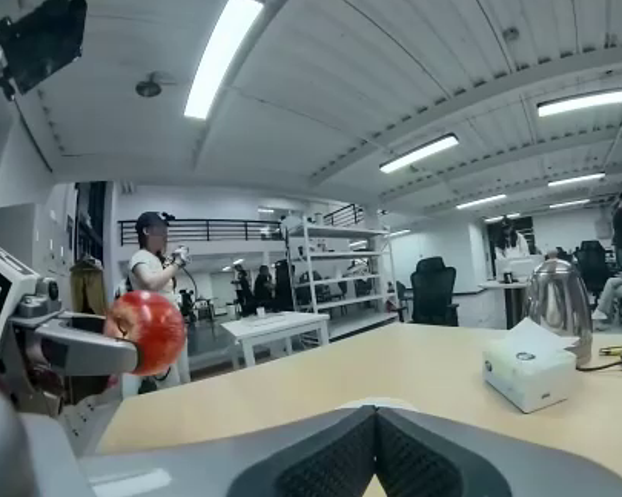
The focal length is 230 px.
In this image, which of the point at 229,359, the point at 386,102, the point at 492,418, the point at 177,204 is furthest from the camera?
the point at 177,204

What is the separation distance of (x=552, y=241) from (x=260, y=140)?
5594mm

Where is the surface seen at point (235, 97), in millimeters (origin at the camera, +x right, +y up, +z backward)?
(-736, 1384, -2078)

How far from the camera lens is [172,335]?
0.196 metres

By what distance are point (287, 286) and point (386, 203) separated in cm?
272.9

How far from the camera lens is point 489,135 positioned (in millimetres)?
2622

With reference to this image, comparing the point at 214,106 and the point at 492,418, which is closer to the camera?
the point at 492,418

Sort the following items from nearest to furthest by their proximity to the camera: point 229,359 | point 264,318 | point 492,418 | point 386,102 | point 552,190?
1. point 492,418
2. point 264,318
3. point 386,102
4. point 229,359
5. point 552,190

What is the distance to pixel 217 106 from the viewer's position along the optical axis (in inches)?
84.96

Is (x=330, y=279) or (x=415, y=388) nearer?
(x=415, y=388)

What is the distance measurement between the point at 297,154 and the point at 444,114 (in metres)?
2.023

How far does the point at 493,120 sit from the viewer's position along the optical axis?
2.306m

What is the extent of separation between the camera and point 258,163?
358.9 cm

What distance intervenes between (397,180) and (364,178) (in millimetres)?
657

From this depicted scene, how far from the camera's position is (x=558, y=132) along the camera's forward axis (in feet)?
6.876

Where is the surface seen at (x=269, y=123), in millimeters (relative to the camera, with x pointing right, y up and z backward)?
(-520, 1443, -2707)

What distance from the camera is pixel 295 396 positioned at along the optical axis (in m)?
0.411

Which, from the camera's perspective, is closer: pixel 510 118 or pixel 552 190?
pixel 510 118

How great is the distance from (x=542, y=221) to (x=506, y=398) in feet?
18.147

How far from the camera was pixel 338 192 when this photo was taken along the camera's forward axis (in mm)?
4534

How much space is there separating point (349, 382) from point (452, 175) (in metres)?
4.410

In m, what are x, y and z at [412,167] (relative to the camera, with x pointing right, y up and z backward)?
(1.461, 1.278, -3.294)

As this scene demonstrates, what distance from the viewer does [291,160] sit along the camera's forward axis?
140.85 inches
